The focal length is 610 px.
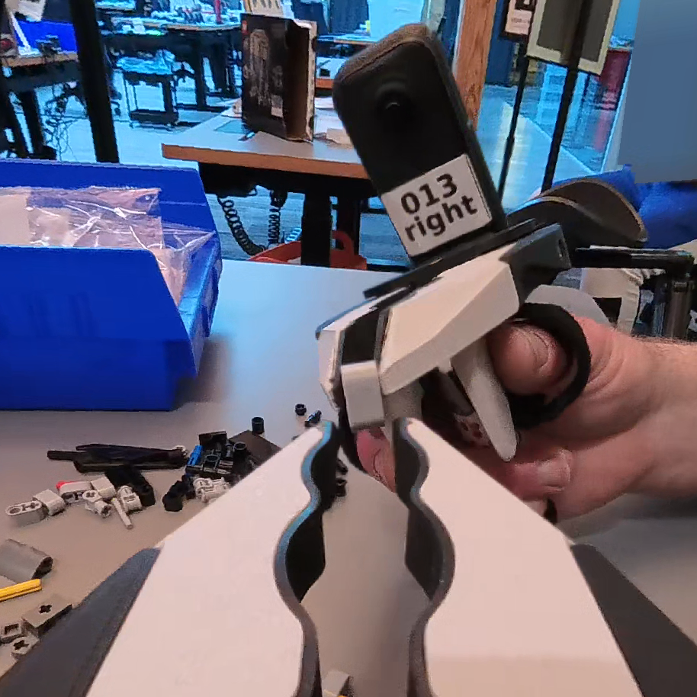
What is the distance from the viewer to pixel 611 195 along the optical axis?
556 millimetres

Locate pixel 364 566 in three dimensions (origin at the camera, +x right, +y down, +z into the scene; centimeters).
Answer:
(0.8, 10.5, 27.4)

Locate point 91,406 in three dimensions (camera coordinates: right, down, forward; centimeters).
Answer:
(-15.6, 4.2, 38.5)

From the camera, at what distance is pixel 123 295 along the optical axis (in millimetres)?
351

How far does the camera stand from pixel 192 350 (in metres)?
0.37

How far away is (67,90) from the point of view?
187.52 inches

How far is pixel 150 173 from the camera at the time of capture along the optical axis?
52.5 centimetres

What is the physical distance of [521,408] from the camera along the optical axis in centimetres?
21.8

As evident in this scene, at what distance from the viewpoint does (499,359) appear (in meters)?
0.20

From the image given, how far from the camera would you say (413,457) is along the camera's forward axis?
4.61 inches

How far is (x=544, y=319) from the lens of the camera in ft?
0.68
